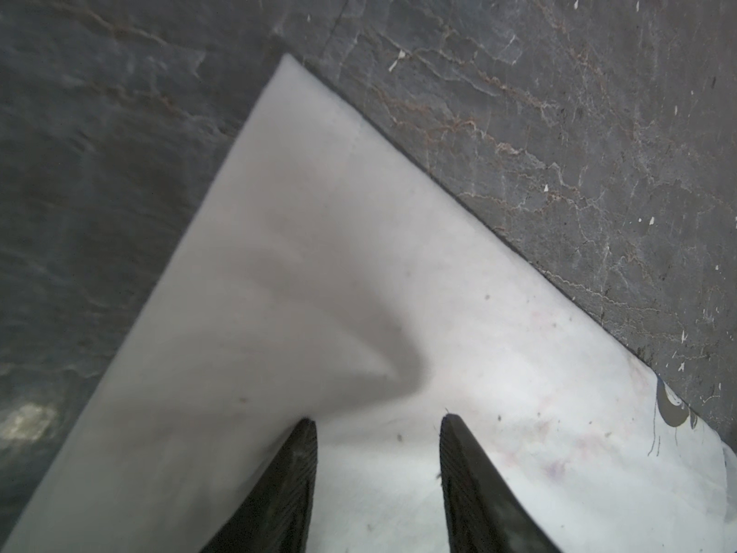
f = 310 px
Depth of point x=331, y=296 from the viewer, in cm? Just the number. 9.7
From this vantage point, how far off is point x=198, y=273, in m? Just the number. 0.080
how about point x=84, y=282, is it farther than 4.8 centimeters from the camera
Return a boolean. true
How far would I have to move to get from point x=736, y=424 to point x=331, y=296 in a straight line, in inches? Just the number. 19.6
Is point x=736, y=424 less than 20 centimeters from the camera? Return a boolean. false
